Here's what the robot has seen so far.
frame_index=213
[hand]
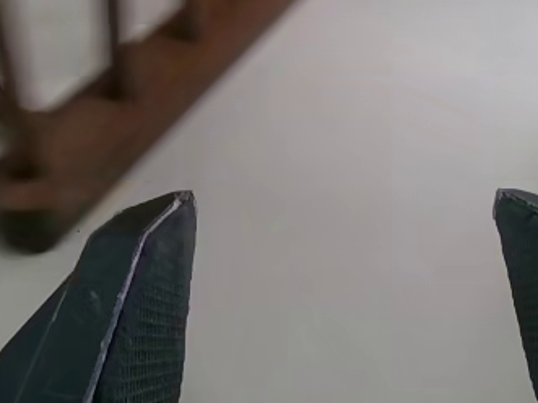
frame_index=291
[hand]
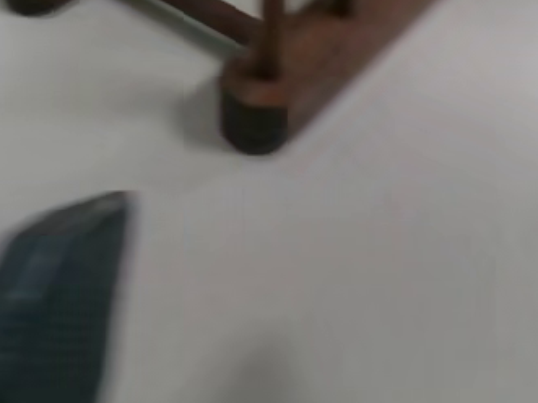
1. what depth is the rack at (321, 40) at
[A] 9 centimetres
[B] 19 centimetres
[B] 19 centimetres
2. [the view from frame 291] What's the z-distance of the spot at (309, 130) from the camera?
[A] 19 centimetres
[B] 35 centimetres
[A] 19 centimetres
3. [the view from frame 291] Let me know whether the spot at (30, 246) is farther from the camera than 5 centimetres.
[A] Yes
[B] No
[A] Yes
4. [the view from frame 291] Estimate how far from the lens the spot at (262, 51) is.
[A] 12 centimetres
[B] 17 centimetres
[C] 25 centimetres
[B] 17 centimetres
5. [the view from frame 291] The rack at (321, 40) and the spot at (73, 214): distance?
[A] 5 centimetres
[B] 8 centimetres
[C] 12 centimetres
[C] 12 centimetres
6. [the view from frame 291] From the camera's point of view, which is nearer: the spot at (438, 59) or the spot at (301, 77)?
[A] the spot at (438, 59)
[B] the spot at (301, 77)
[B] the spot at (301, 77)
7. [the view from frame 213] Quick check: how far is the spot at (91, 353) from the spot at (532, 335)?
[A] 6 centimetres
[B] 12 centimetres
[A] 6 centimetres
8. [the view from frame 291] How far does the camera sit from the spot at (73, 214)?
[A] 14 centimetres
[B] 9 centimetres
[B] 9 centimetres
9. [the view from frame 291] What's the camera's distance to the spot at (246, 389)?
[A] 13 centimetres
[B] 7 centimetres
[A] 13 centimetres
